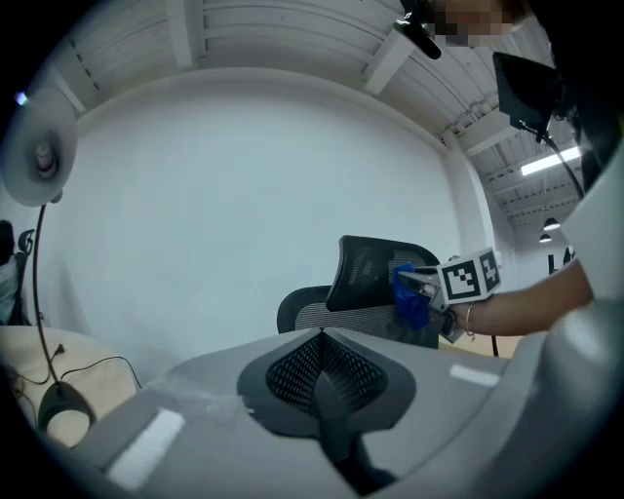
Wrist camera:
**Question:** What's the difference between how far the surface at 409,155 is and how far the surface at 332,359 is from the camera? No need to be exact.
**Answer:** 42 in

**Question:** Need depth of the surface at 396,198 from the camera. No need to be exact.
**Answer:** 39 in

**Question:** Quick one: depth of the surface at 228,230? No need to be exact.
**Answer:** 25 in

**Question:** Of the surface at 441,321 and the surface at 270,119, which has the smaller depth?
**Answer:** the surface at 441,321

**Question:** Can you tell how far the surface at 246,185 is from the camera? No need to be exact.
**Answer:** 28 in

